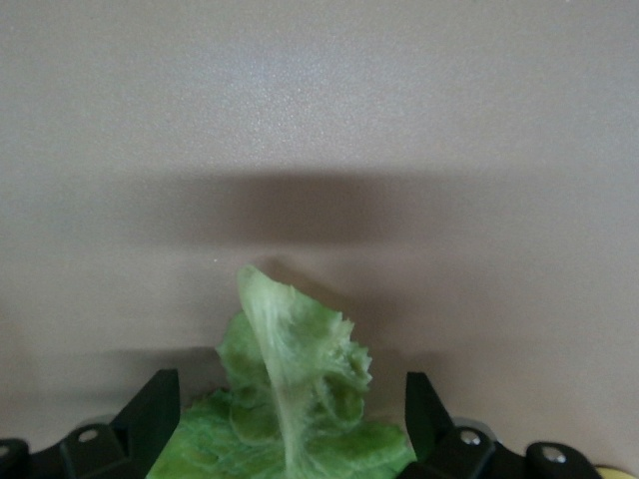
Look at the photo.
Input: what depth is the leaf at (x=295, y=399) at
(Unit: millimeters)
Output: 147
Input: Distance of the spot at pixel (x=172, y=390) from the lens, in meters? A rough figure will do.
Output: 0.14
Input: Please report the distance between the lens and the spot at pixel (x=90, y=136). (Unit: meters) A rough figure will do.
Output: 0.15
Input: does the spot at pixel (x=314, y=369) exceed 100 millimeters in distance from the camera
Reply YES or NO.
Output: YES.
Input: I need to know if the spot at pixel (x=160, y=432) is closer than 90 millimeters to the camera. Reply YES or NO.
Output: NO.
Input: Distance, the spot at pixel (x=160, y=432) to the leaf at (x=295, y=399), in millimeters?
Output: 48
